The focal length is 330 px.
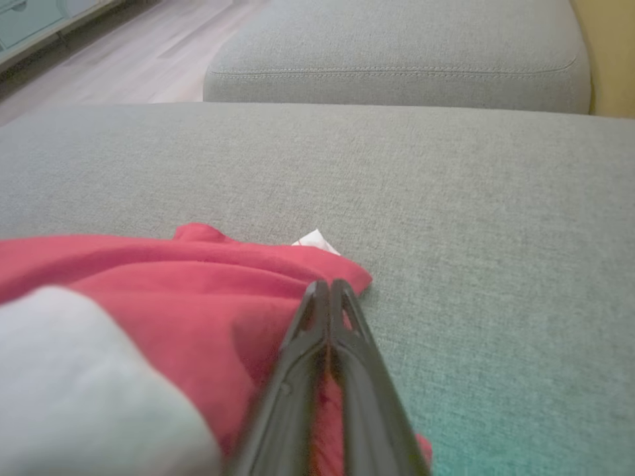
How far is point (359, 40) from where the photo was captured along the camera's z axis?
45.6 cm

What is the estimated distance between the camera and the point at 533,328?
0.431 ft

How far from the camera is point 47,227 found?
241 mm

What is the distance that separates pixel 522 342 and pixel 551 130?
0.18m

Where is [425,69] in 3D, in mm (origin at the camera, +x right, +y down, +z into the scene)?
(134, -209, 414)

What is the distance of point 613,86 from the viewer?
14.65 inches

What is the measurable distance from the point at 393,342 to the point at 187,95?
4.663 ft

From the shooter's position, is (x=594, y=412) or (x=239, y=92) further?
(x=239, y=92)

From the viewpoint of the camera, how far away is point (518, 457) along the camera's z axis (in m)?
0.10

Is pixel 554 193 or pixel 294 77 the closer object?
pixel 554 193

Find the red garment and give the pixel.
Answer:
[165,291]

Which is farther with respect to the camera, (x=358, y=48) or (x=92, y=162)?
(x=358, y=48)

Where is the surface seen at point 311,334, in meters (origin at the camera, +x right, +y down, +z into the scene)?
(-0.002, 0.024, 0.079)

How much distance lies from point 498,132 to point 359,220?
0.438 feet

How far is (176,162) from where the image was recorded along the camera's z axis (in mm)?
271

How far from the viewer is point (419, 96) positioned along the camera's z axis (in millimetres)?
423

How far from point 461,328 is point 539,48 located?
42.3 cm

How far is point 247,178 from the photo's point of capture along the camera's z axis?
0.24 metres
